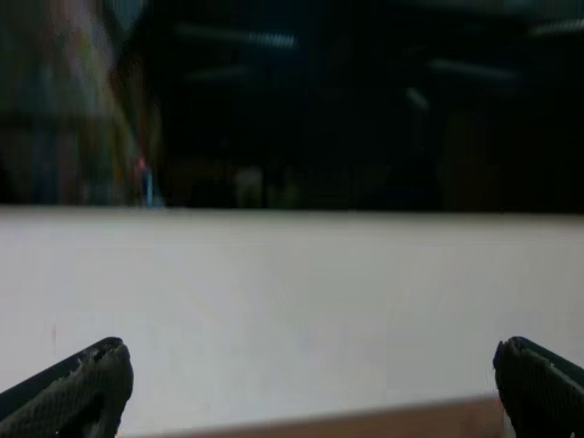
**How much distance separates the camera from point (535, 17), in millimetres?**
794

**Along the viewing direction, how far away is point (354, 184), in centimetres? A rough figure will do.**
76

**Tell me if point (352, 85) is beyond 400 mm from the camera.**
Yes.

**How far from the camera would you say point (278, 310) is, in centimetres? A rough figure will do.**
70

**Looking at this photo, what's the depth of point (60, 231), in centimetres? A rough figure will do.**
62

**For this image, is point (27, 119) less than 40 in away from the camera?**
Yes.

